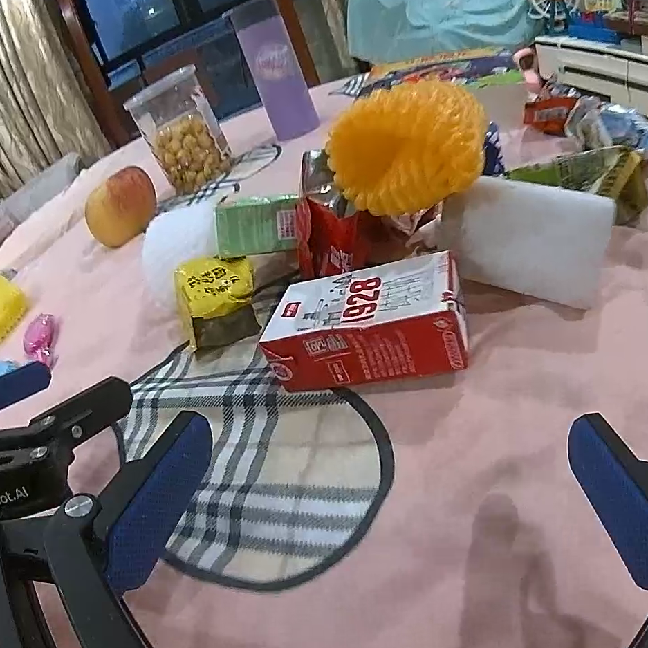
Looking at the picture, what's the actual width of the white foam block at (515, 236)?
Answer: 5.0 centimeters
Which of the white foam block at (515, 236) and the pink cloth at (488, 592) is at the front, depth-wise?
Answer: The pink cloth
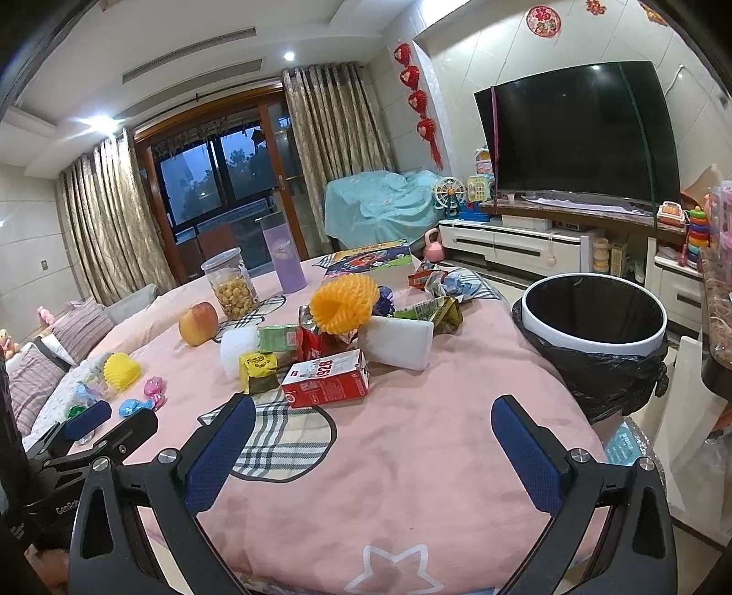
Which of the black bag at (606, 385) and the white foam block at (392, 342) is at the front, depth-wise?
Answer: The black bag
